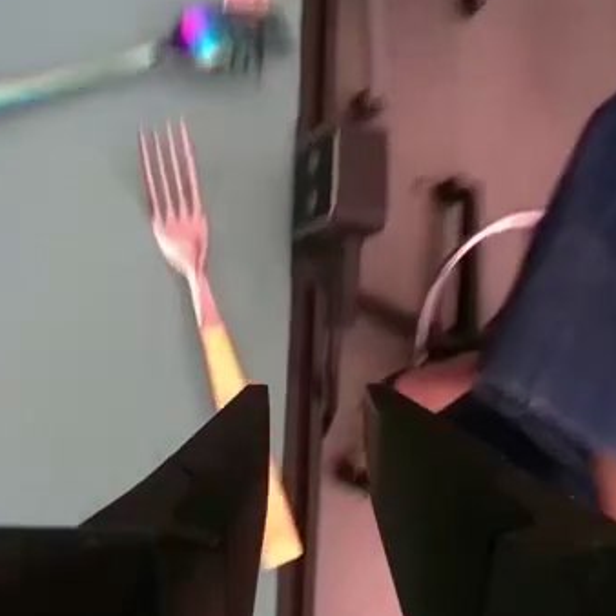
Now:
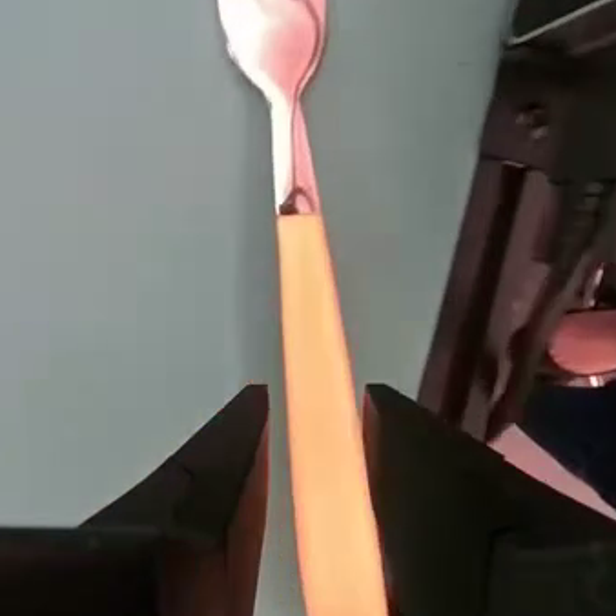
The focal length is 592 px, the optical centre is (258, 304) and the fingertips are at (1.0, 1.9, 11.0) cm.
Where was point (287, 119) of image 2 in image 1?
[196, 280]
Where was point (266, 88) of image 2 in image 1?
[184, 267]
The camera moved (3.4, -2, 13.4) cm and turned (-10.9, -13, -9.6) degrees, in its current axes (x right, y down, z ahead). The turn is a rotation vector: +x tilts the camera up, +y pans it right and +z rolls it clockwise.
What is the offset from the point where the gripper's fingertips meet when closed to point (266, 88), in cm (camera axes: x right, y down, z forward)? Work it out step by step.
Same point in image 1: (184, 267)
Lens distortion: small
Corrected for the turn = (184, 267) rotated by (10.9, 13, 9.6) degrees = (336, 150)
Disparity in x = 336 − 266 = 70 px
Pixels from centre = 336 − 258 = 78 px
Depth = (focal length × move right − pixels from centre × move ahead) / disparity = (592 × 3.4 − 78 × 13.4) / 70 = (2012.8 − 1045.2) / 70 = 967.6 / 70 = 13.8 cm
Right of the camera = (x − centre x) × depth / focal length = (266 − 258) × 13.8 / 592 = 0.2 cm
Down from the camera = (y − centre y) × depth / focal length = (88 − 304) × 13.8 / 592 = -5.0 cm
From the fingertips = (right, down, depth) − fingertips = (0.2, -5.0, 13.8) − (1.0, 1.9, 11.0) = (-0.8, -6.9, 2.8) cm
Would closing now pinch that exact spot? no
